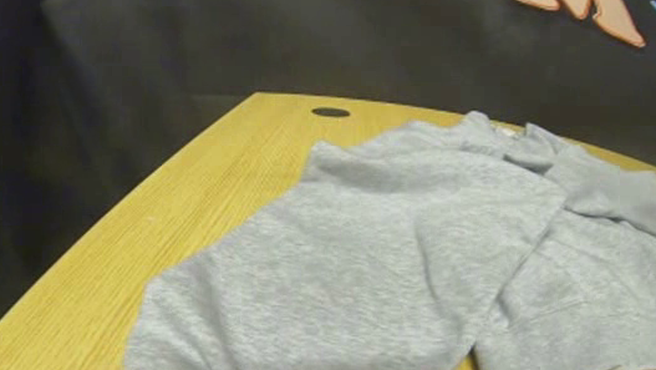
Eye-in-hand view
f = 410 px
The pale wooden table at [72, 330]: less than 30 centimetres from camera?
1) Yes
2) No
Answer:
1
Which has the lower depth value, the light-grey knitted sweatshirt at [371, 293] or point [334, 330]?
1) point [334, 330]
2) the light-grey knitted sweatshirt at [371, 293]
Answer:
1
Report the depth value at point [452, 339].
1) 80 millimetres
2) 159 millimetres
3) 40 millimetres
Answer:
2
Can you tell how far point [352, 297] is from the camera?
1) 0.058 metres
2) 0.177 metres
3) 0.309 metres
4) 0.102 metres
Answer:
2
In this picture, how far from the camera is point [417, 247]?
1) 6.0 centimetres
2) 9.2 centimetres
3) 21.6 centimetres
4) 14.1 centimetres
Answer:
3
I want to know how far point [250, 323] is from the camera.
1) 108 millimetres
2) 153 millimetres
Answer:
2
